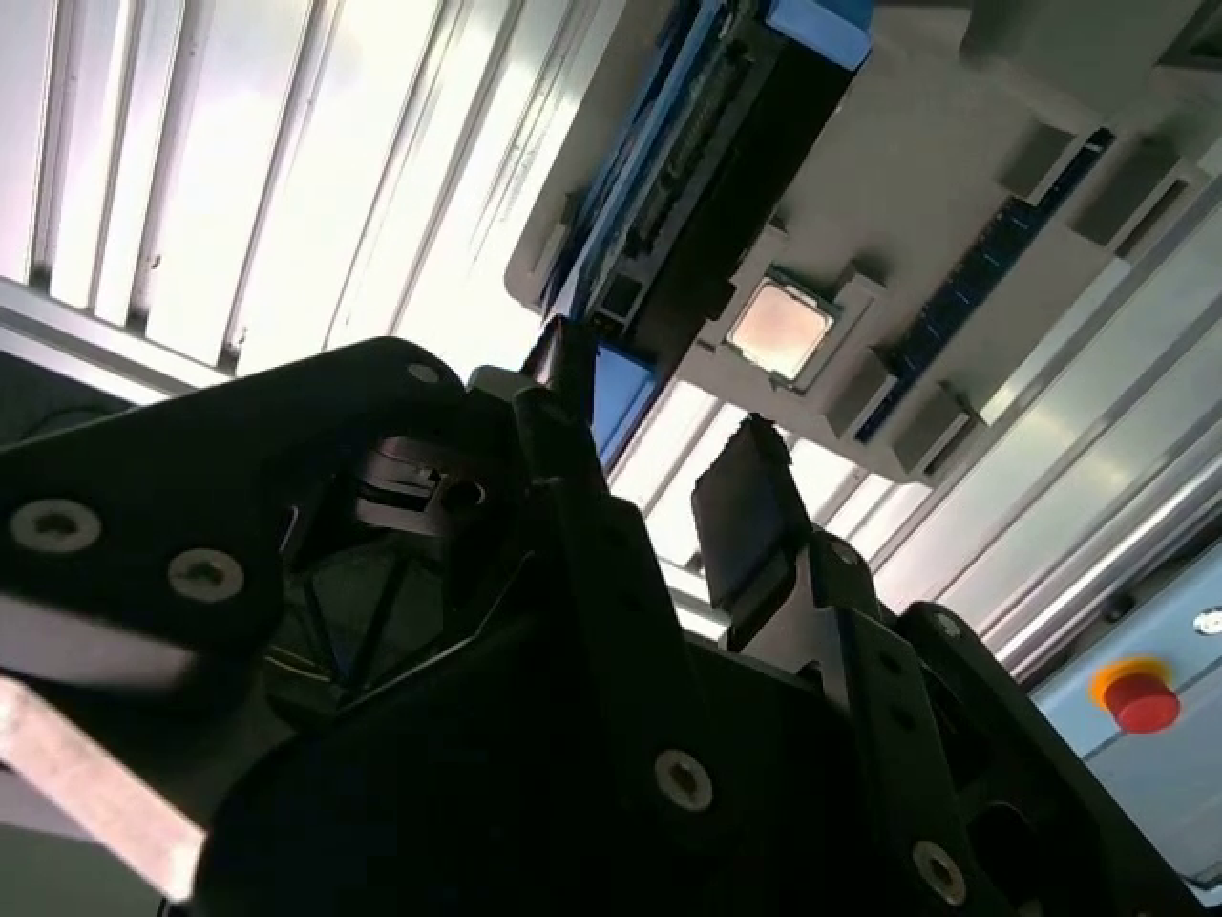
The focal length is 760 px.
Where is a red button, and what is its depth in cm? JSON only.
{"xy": [1142, 705], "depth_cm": 35.7}
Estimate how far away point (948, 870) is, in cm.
6.7
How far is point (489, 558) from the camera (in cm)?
10.7
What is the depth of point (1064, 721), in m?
0.393
